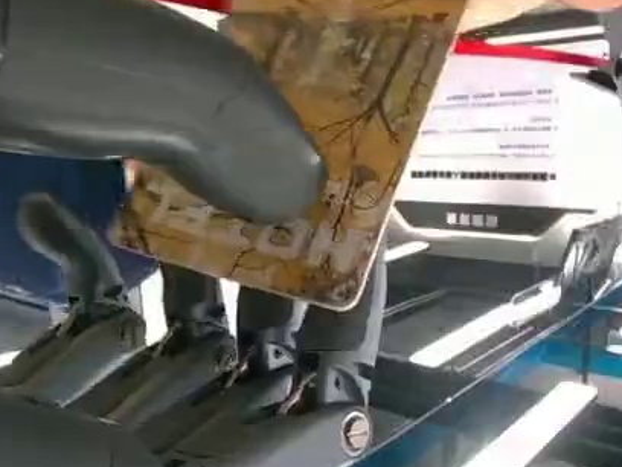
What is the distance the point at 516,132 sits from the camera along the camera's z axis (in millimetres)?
6186

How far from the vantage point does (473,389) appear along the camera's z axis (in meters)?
3.582

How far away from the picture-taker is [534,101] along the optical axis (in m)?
6.055

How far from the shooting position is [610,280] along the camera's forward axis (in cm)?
522.5

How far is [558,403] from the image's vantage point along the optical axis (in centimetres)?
339.1

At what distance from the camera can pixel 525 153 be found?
614.5cm
